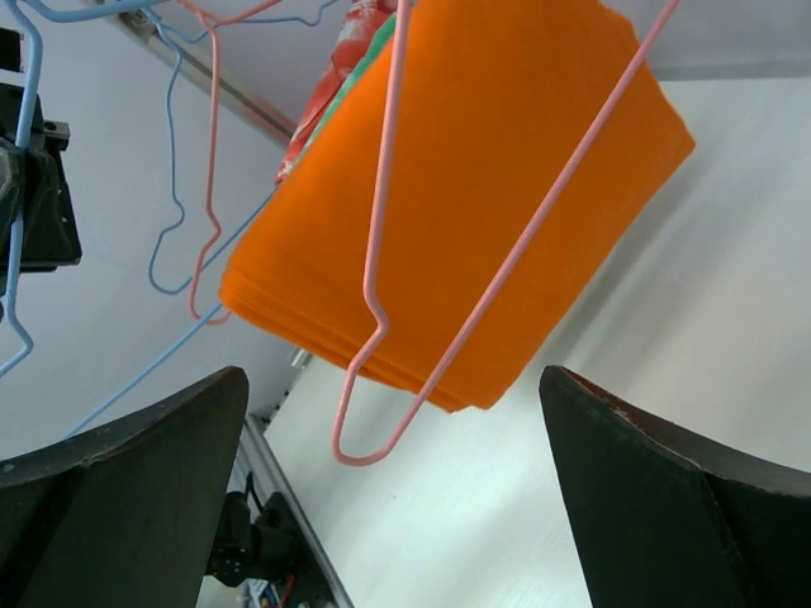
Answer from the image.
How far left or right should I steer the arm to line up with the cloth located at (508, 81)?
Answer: 66 millimeters to the right, more or less.
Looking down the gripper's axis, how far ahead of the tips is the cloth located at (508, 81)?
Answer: About 211 millimeters.
